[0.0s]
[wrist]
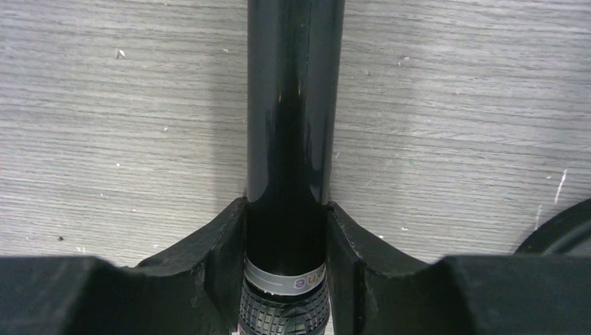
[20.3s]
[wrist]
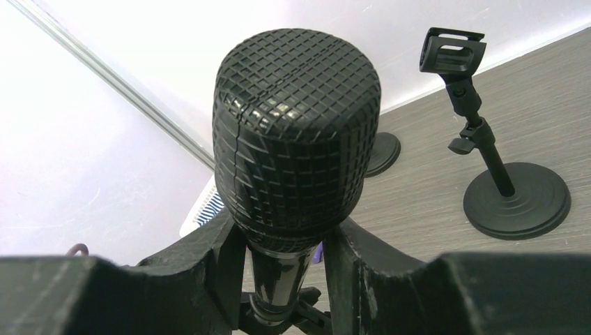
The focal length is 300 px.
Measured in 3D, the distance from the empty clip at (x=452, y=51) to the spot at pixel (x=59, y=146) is 0.85 m.
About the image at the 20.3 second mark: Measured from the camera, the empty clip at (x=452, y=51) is 0.26 m away.
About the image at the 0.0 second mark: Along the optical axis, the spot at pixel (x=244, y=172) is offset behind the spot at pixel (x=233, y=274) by 0.04 m.
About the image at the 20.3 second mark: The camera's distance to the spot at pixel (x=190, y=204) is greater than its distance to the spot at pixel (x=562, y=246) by 0.65 m.
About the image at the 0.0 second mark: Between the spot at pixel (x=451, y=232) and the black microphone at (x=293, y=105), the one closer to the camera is the black microphone at (x=293, y=105).
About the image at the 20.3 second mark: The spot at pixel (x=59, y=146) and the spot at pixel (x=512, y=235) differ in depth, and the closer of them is the spot at pixel (x=512, y=235).
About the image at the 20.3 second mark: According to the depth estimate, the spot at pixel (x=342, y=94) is 0.07 m from the camera.
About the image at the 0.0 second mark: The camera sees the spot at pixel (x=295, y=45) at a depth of 0.10 m.
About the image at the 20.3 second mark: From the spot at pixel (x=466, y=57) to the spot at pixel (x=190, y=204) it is 0.88 m.
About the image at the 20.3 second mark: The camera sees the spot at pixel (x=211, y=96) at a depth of 0.84 m.
